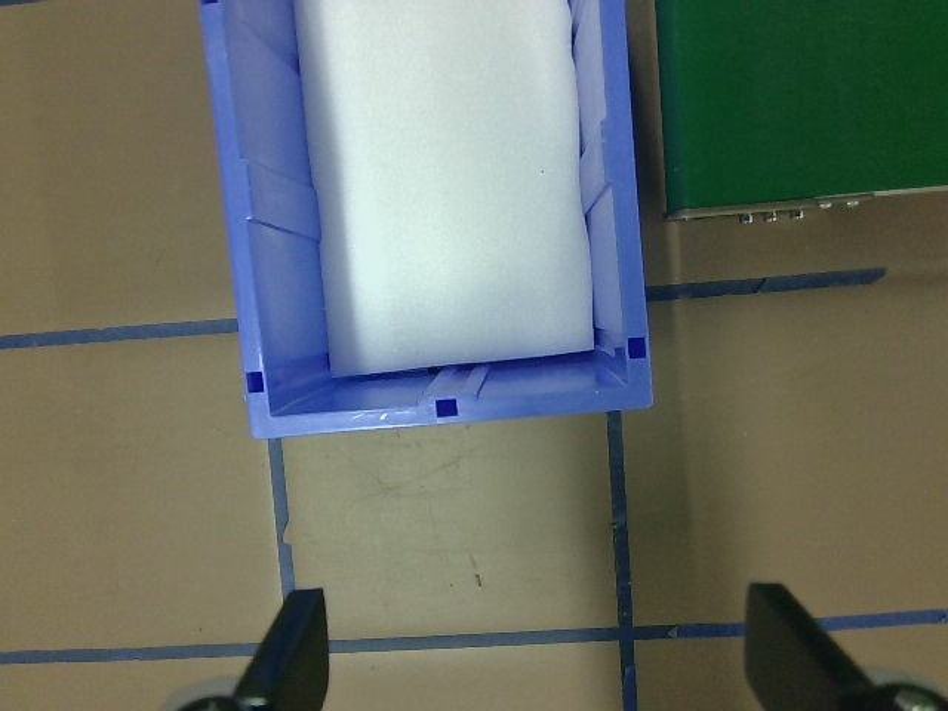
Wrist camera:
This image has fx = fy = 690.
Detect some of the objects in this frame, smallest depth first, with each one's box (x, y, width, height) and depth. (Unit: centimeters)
- blue plastic bin: [201, 0, 451, 438]; 36.3 cm
- white foam sheet: [296, 0, 296, 376]; 42.6 cm

